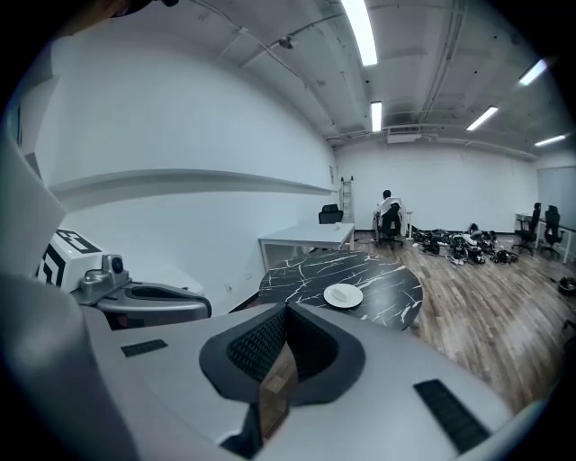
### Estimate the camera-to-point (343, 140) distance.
Roughly 3.5 metres.

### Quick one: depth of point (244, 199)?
Somewhere near 1.5 metres.

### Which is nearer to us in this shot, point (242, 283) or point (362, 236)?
Should be point (242, 283).

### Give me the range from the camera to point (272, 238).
Looks like 1.6 metres.

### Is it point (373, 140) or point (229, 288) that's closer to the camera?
The closer one is point (229, 288).

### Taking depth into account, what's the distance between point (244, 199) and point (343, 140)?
~3.9 metres

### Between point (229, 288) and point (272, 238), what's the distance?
About 0.7 metres, straight-line.

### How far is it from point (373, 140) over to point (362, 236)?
About 3.0 metres.

